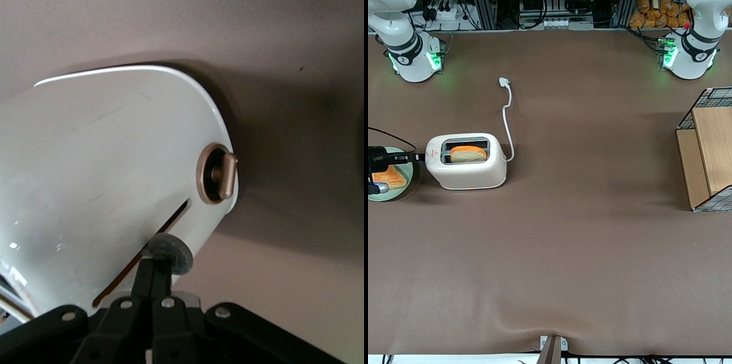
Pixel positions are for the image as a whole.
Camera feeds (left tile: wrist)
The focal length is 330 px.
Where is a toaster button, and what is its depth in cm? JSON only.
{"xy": [171, 254], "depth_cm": 15.0}
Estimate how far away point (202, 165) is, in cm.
19.8
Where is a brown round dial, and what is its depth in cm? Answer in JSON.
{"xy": [217, 173], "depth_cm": 20.9}
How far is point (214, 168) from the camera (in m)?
0.21
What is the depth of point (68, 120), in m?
0.18
